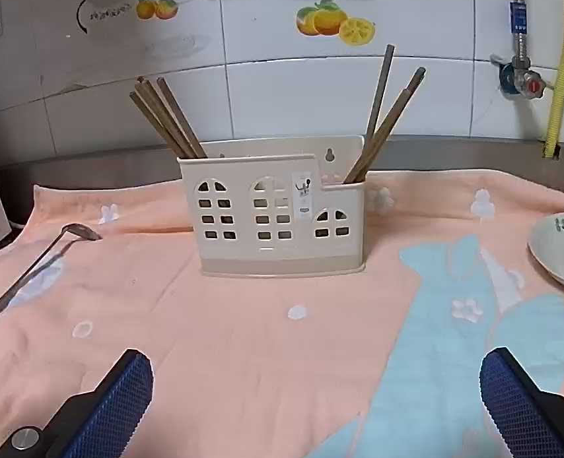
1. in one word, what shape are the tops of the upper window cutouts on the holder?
arched
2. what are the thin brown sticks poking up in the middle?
they look like wooden chopsticks.
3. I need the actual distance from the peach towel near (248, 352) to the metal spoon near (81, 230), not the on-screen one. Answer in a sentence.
In the real scene, the peach towel near (248, 352) and the metal spoon near (81, 230) are separated by 13.8 in, point to point.
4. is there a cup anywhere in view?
no, there isn't
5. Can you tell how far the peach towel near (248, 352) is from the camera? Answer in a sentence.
The picture puts the peach towel near (248, 352) at a depth of 14.2 in.
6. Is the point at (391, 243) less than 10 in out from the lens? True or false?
False
